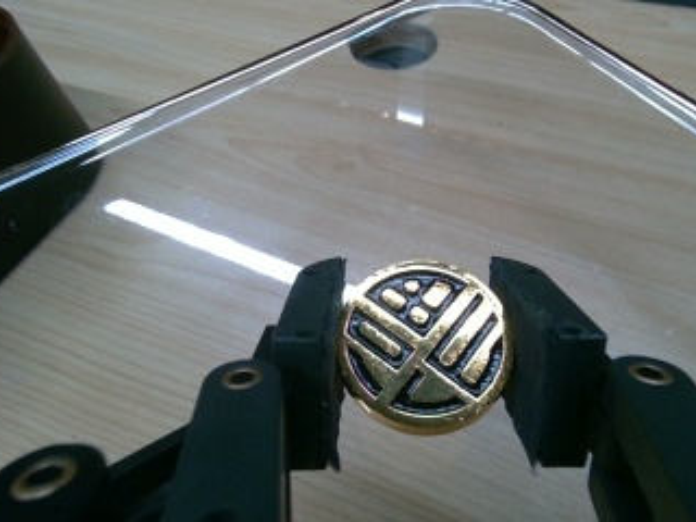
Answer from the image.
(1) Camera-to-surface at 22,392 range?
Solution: 172 mm
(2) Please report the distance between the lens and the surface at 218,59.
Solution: 276 mm
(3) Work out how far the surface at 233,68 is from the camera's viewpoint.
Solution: 270 mm
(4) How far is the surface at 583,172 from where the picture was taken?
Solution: 201 mm
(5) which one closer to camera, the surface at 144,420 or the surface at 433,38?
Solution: The surface at 144,420
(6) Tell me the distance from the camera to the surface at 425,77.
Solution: 249 mm
